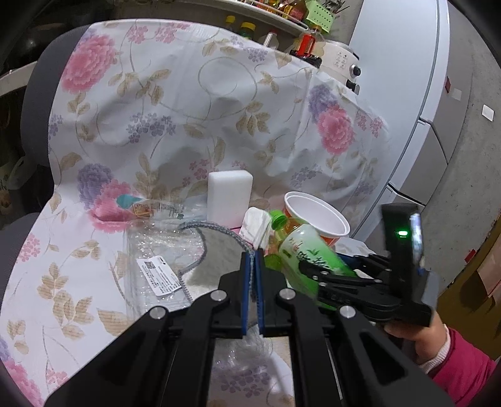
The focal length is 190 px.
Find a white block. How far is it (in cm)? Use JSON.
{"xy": [228, 194], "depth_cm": 31.0}
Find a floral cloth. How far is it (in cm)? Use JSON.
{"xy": [157, 105], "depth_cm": 22.0}
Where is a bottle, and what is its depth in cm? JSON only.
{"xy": [298, 240], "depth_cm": 25.6}
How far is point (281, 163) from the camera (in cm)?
34.8
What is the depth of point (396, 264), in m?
0.124
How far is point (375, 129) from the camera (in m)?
0.389
